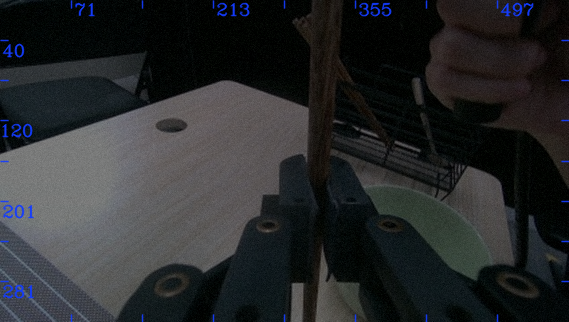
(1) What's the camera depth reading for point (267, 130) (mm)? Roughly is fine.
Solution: 520
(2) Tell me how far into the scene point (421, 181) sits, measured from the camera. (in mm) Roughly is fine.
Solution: 451
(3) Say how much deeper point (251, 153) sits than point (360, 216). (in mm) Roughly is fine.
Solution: 376
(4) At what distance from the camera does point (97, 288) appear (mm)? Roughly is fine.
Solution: 244
